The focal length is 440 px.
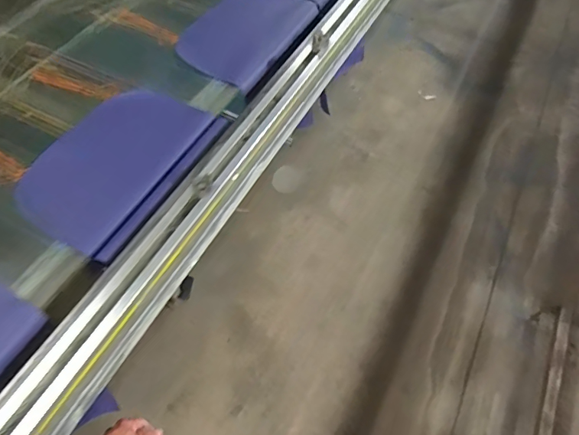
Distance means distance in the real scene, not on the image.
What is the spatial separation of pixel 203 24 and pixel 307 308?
864 mm

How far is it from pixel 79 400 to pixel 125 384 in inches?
28.88

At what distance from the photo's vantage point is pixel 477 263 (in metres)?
1.55

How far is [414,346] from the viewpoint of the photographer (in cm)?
137.6

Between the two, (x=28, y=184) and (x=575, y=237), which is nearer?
(x=28, y=184)

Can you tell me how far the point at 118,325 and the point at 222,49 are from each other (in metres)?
0.66

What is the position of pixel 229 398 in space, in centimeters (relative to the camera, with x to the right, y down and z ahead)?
(-17.2, 52.1, 124.0)

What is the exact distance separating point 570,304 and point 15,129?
4.856ft

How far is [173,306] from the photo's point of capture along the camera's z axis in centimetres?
138.1

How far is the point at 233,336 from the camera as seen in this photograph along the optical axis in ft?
4.45

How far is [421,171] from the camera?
5.933 feet

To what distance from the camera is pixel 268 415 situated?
1220mm

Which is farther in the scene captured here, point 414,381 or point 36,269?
point 414,381

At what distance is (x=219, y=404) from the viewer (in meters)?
1.23

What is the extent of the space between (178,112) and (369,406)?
955 mm

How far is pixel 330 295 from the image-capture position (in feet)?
4.74

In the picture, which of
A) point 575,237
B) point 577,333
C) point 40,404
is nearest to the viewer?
point 40,404

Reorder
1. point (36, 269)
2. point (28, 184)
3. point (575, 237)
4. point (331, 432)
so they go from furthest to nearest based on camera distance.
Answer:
point (575, 237), point (331, 432), point (28, 184), point (36, 269)

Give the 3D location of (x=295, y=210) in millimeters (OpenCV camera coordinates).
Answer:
(19, -21, 1634)

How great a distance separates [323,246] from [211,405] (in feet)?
2.10

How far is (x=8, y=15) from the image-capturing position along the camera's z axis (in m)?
1.04

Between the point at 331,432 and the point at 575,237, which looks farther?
the point at 575,237

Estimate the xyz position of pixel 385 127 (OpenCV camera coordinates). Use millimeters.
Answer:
(393, -370, 1918)
